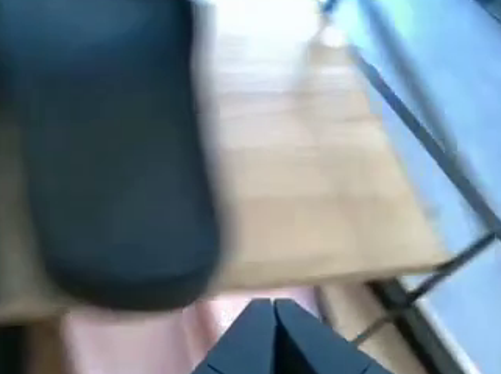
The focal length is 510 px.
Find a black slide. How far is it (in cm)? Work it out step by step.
Pixel: (89, 19)
Endpoints: (22, 138), (197, 117)
Size in the image = √((197 − 22)² + (138 − 117)²) = 176 px
Physical size ≈ 7.6 cm
Depth = focal length × physical size / size in the image = 510 × 7.6 / 176 = 22.0 cm
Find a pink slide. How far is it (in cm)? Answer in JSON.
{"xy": [135, 351], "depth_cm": 31.3}
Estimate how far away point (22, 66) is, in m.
0.215
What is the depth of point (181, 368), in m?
0.313
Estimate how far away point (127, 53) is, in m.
0.236
